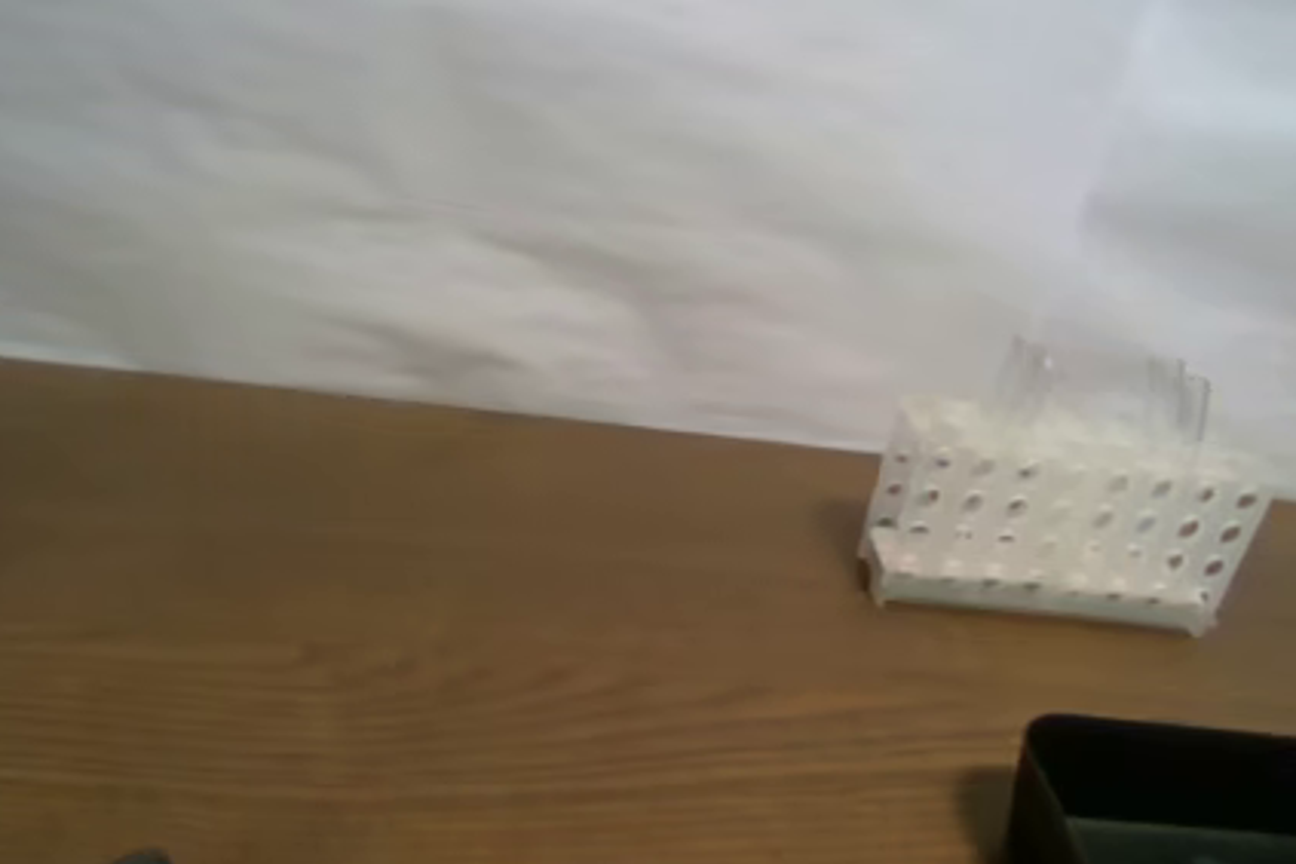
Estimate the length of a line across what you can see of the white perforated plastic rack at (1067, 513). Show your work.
True size ≈ 18.4 cm
Edges: (882, 467), (1267, 505)
Size in pixels = √((1267 − 882)² + (505 − 467)²) = 387 px
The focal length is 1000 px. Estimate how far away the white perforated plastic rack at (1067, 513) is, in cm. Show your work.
Distance from the camera = focal length × true size ÷ size in pixels = 1000 × 18.4 ÷ 387 = 47.5 cm
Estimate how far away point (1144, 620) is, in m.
0.505
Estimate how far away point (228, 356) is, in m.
0.616
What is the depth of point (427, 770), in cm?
35.7
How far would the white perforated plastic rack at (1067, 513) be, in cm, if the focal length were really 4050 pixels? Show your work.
Distance from the camera = focal length × true size ÷ size in pixels = 4050 × 18.4 ÷ 387 = 192.6 cm
